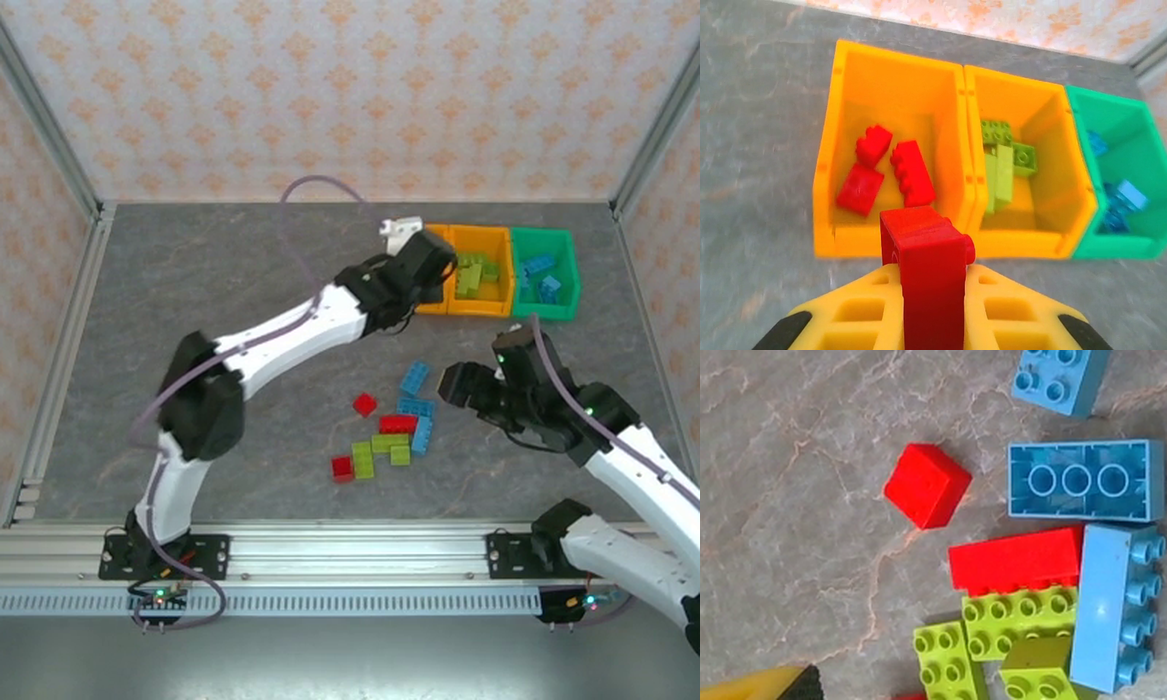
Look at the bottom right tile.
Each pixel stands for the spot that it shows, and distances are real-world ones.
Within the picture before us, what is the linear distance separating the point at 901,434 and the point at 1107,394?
0.397 feet

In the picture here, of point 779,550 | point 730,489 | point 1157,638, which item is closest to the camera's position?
point 1157,638

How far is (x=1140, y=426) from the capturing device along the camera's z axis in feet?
0.80

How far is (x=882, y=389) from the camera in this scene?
33.5 centimetres

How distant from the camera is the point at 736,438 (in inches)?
16.63

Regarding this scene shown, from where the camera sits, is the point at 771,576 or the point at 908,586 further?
the point at 771,576

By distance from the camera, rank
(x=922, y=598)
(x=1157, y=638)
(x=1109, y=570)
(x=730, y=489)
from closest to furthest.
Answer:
1. (x=1109, y=570)
2. (x=1157, y=638)
3. (x=922, y=598)
4. (x=730, y=489)

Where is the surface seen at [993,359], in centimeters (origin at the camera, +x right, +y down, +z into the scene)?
(2.9, -8.0, 28.7)

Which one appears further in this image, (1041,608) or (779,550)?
(779,550)

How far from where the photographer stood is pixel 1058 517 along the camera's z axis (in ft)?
0.81

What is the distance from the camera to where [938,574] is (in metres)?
0.32

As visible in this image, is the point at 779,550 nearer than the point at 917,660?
No

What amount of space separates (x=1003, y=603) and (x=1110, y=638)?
63mm

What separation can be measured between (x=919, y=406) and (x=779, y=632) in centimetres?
18.0

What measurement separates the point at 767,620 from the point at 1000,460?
20.8 cm

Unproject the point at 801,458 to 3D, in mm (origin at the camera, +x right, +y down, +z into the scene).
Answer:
(-80, -41, 382)

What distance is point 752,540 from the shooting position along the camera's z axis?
0.42 m

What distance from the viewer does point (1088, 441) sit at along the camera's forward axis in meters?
0.23

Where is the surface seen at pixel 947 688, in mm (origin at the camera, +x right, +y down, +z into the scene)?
(8, 80, 309)

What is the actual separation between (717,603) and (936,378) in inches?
9.48

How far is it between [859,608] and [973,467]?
113 millimetres

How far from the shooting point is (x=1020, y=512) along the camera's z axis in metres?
0.26

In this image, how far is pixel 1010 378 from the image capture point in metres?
0.28
